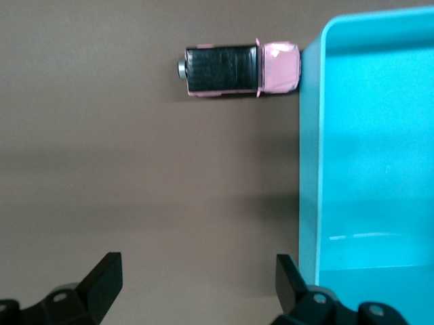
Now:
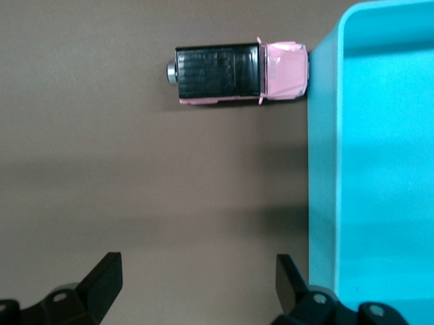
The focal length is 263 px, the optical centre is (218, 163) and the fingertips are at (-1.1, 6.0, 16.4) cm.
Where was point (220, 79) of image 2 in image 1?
[224, 75]
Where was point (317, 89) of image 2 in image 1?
[307, 84]
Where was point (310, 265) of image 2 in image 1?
[300, 242]
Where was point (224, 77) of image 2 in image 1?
[227, 73]
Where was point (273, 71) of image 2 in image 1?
[269, 68]
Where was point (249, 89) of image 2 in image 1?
[249, 83]
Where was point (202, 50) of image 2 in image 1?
[209, 50]
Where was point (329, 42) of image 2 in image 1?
[316, 46]
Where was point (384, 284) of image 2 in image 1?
[364, 254]
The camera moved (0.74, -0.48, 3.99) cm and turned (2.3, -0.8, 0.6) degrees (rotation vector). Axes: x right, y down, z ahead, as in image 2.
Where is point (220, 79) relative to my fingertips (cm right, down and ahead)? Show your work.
Same point in image 1: (224, 75)
Lens distortion: small
Corrected for the turn = (224, 75) rotated by (-2.3, 0.8, -0.6) degrees = (227, 86)
Disparity in x = 227 − 220 = 7 px, too small to triangulate
Depth ≈ 22.6 cm
Right of the camera = (x − centre x) × depth / focal length = (220 − 218) × 22.6 / 263 = 0.2 cm
Down from the camera = (y − centre y) × depth / focal length = (79 − 163) × 22.6 / 263 = -7.2 cm
From the fingertips = (right, down, depth) − fingertips = (0.2, -7.2, 22.6) − (-1.1, 6.0, 16.4) = (1.3, -13.2, 6.2) cm
Between the fingers? no
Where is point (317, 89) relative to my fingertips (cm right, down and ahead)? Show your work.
Same point in image 1: (307, 84)
Lens distortion: small
Corrected for the turn = (307, 84) rotated by (-2.3, 0.8, -0.6) degrees = (309, 94)
Disparity in x = 309 − 317 = -8 px, too small to triangulate
Depth ≈ 22.1 cm
Right of the camera = (x − centre x) × depth / focal length = (317 − 218) × 22.1 / 263 = 8.3 cm
Down from the camera = (y − centre y) × depth / focal length = (89 − 163) × 22.1 / 263 = -6.2 cm
From the fingertips = (right, down, depth) − fingertips = (8.3, -6.2, 22.1) − (-1.1, 6.0, 16.4) = (9.4, -12.2, 5.7) cm
Between the fingers? no
